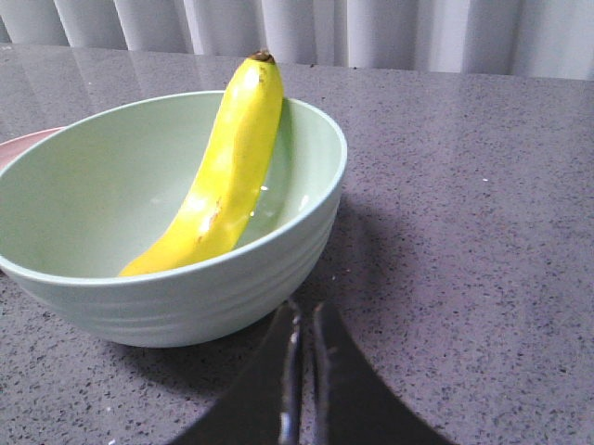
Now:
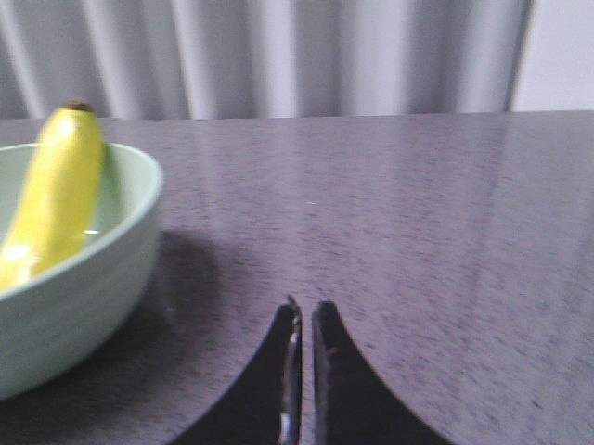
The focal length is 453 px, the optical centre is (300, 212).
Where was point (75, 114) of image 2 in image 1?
[260, 66]
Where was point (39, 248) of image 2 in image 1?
[219, 202]
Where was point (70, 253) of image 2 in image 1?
[245, 209]
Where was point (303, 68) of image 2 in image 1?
[484, 14]
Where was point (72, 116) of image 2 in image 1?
[257, 67]
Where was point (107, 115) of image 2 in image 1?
hidden
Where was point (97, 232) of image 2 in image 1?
[267, 188]
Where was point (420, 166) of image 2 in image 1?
out of view
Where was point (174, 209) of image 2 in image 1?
hidden
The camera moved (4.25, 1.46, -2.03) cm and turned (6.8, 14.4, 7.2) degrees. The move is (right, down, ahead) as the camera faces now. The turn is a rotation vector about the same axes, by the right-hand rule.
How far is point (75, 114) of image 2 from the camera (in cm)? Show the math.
Same point in image 1: (260, 66)
Lens distortion: small
Without the rotation = (260, 66) rotated by (-6.8, -14.4, -7.2) degrees = (128, 130)
Parallax in x = 128 − 75 = 53 px
Pixels from centre = 128 − 300 = -172 px
Depth = (focal length × move right − pixels from centre × move ahead) ÷ parallax = (453 × 4.25 − (-172) × (-2.03)) ÷ 53 = (1925.25 − 349.16) ÷ 53 = 1576.09 ÷ 53 = 29.7 cm
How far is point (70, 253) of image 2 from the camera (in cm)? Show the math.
Same point in image 1: (245, 209)
Lens distortion: small
Without the rotation = (245, 209) rotated by (-6.8, -14.4, -7.2) degrees = (126, 280)
Parallax in x = 126 − 70 = 56 px
Pixels from centre = 126 − 300 = -174 px
Depth = (focal length × move right − pixels from centre × move ahead) ÷ parallax = (453 × 4.25 − (-174) × (-2.03)) ÷ 56 = (1925.25 − 353.22) ÷ 56 = 1572.03 ÷ 56 = 28.1 cm
